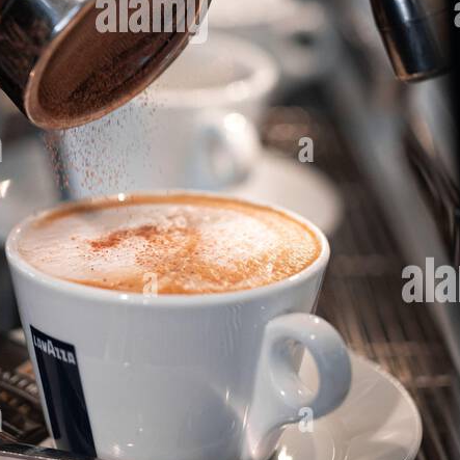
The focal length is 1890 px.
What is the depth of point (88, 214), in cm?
61.6
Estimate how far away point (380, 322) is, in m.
0.696
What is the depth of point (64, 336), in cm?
55.5
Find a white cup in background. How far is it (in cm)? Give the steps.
Pixel: (178, 126)
Opposite edges: (69, 186), (276, 71)
Apparent size = √((276 − 69)² + (186 − 71)²) = 237 px
Actual size ≈ 10.2 cm
Distance from the camera = focal length × actual size ÷ apparent size = 1890 × 10.2 ÷ 237 = 81.3 cm
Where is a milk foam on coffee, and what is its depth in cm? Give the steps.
Pixel: (167, 244)
Opposite edges: (21, 244), (318, 246)
Apparent size = √((318 − 21)² + (246 − 244)²) = 297 px
Actual size ≈ 9.3 cm
Distance from the camera = focal length × actual size ÷ apparent size = 1890 × 9.3 ÷ 297 = 59.2 cm
